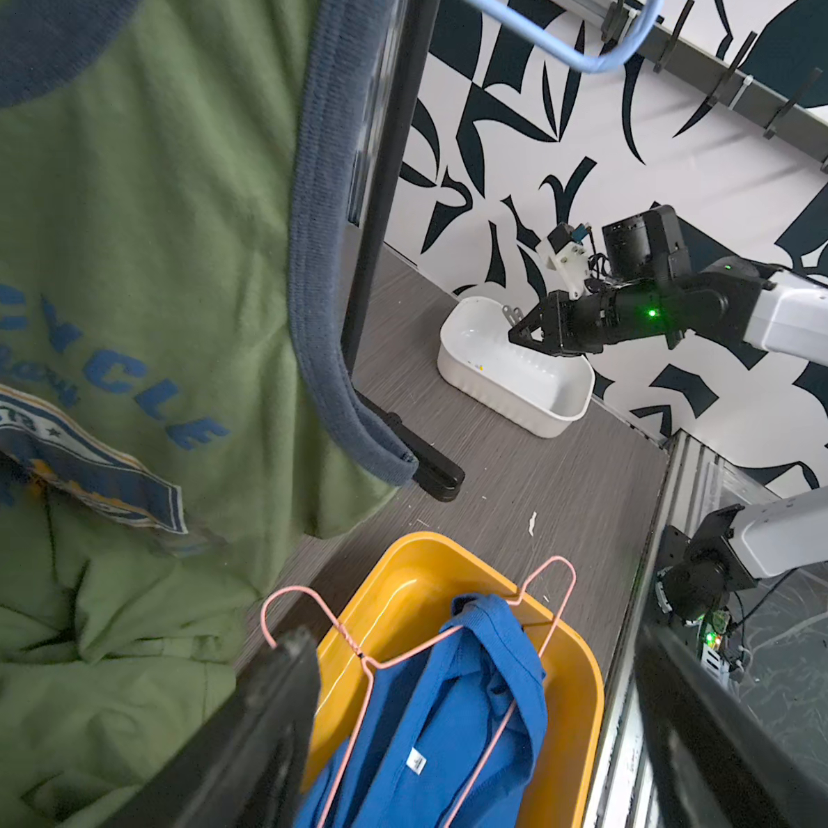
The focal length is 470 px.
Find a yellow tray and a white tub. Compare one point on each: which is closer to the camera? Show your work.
Yellow tray: at (425, 571), depth ≈ 50.9 cm
White tub: at (477, 327), depth ≈ 80.3 cm
Depths: 50.9 < 80.3
Closer: yellow tray
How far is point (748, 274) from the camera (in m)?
0.416
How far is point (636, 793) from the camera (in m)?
0.473
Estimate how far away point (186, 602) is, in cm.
36.8
